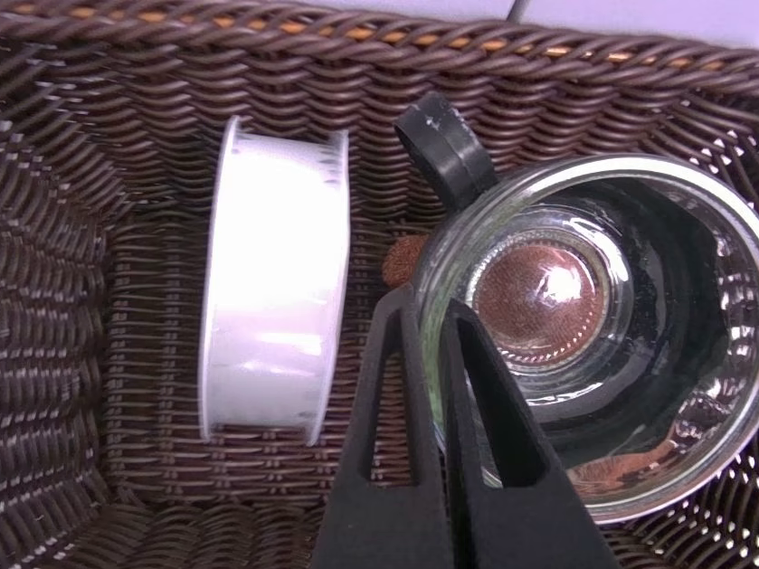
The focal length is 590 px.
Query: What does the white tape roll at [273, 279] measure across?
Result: 3.9 centimeters
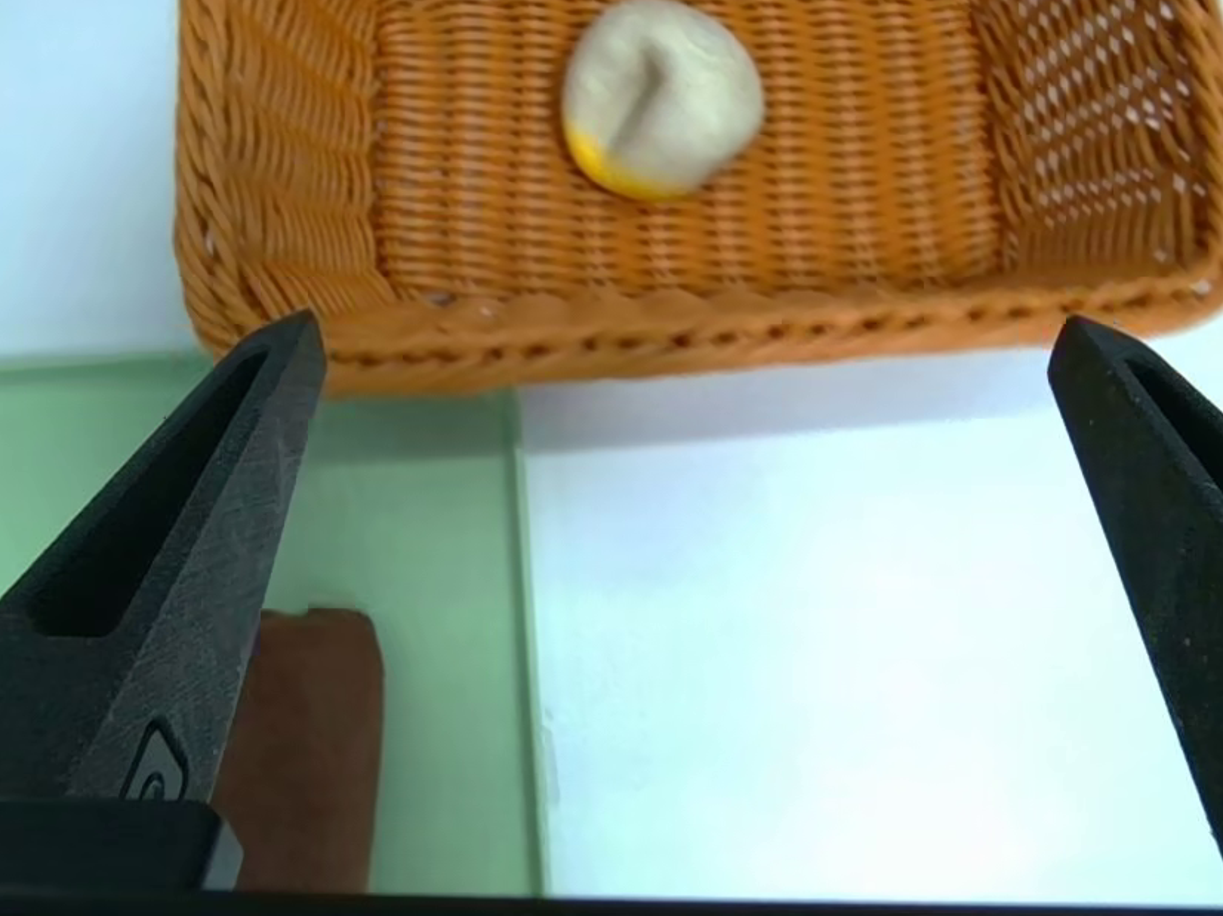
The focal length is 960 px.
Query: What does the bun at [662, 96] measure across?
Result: 6.5 centimeters
